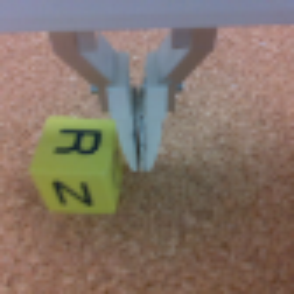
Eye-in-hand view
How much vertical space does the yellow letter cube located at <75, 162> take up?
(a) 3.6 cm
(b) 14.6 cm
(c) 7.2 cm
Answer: a
